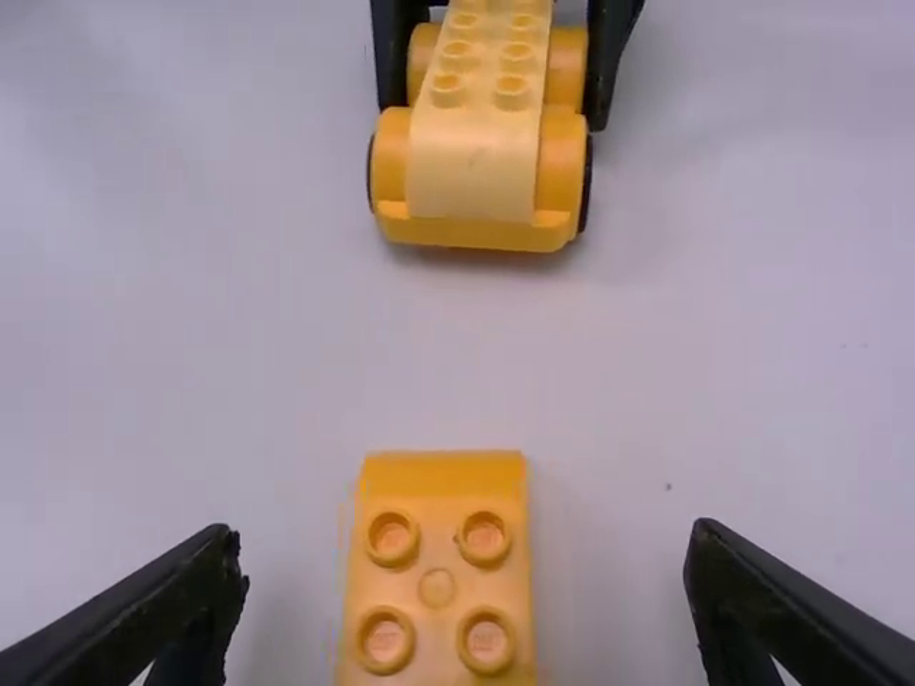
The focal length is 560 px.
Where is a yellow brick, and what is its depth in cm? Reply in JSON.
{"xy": [436, 589], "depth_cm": 9.2}
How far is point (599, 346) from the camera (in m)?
0.145
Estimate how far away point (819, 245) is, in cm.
16.0
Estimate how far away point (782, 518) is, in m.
0.118
